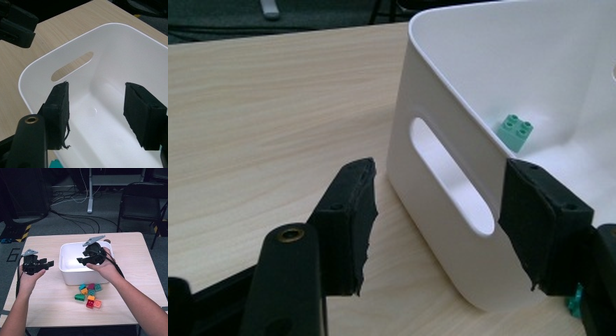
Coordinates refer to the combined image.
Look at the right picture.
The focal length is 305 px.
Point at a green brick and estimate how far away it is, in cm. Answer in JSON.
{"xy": [515, 131], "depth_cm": 33.4}
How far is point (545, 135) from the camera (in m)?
0.368
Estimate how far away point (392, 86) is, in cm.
37.5
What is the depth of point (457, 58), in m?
0.245
